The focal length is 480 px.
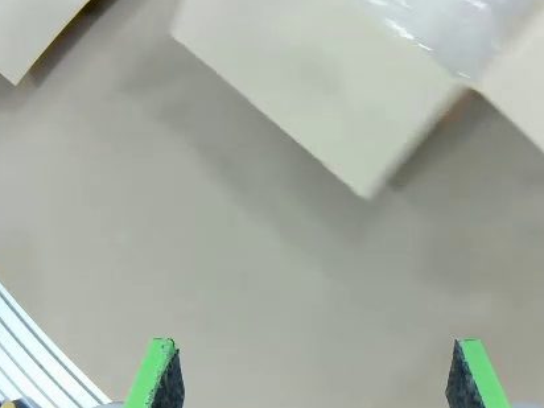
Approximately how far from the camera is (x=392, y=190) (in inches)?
18.23

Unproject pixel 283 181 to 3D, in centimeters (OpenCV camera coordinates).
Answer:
(1.1, -2.2, 47.2)

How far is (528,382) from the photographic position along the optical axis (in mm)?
425

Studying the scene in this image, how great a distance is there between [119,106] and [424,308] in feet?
1.246

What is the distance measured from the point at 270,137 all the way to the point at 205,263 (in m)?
0.141

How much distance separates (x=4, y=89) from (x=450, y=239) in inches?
21.47

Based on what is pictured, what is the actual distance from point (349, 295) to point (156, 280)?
0.193 m

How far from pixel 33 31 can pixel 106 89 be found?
0.107m

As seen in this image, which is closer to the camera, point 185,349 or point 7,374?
point 185,349

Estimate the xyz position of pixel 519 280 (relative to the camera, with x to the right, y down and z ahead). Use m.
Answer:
(0.255, 0.077, 0.441)

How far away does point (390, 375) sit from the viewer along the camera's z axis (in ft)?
1.439

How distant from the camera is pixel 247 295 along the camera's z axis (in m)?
0.460

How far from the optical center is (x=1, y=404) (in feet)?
1.859

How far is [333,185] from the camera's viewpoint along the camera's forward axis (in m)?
0.468

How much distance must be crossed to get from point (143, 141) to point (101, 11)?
0.183m

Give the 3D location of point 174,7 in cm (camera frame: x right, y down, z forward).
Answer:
(-11.4, -22.4, 50.8)

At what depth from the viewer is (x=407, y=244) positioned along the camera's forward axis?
0.455m

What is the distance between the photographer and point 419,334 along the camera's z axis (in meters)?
0.442

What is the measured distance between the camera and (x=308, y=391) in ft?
1.453

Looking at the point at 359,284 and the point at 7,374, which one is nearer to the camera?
the point at 359,284
